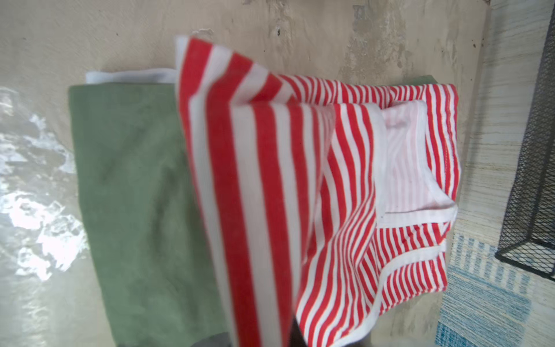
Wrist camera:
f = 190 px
> Estimate depth: the red-and-white striped garment at column 344, row 180. [millimeters]
Around 147 mm.
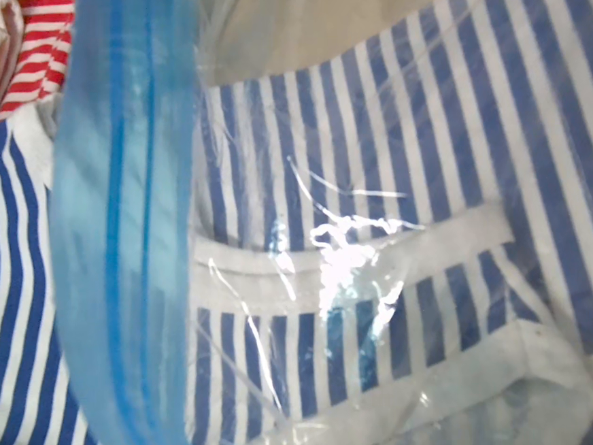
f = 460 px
> Estimate depth: the spot at column 198, row 412. [millimeters]
Around 140 mm.
